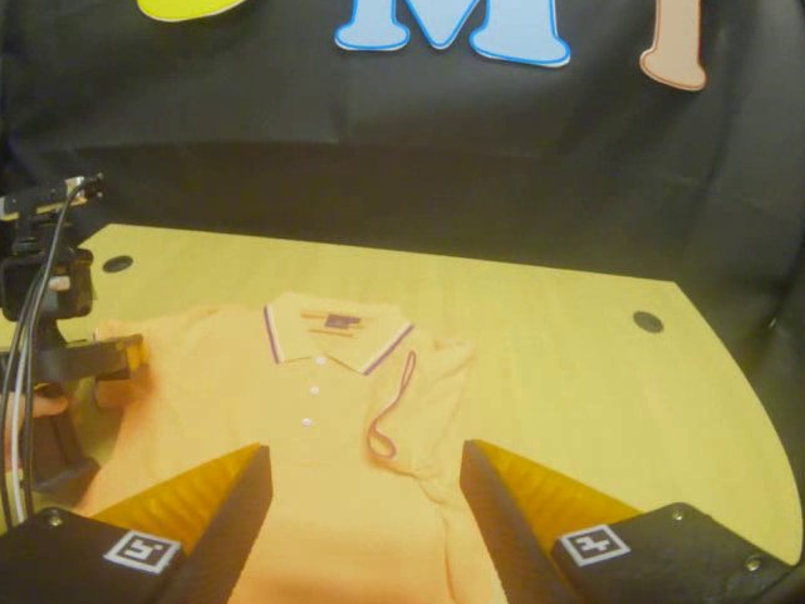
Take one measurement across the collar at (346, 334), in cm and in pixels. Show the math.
Actual size ≈ 15.5 cm
Edges: (265, 325), (398, 341)
Apparent size = sqrt((398 - 265)^2 + (341 - 325)^2) = 134 px
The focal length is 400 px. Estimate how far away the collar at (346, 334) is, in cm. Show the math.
Distance = focal length * actual size / apparent size = 400 * 15.5 / 134 = 46.3 cm
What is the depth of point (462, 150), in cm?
57.4
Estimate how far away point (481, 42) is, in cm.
48.3
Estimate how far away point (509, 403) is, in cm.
37.3
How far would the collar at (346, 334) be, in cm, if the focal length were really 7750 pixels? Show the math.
Distance = focal length * actual size / apparent size = 7750 * 15.5 / 134 = 896.5 cm
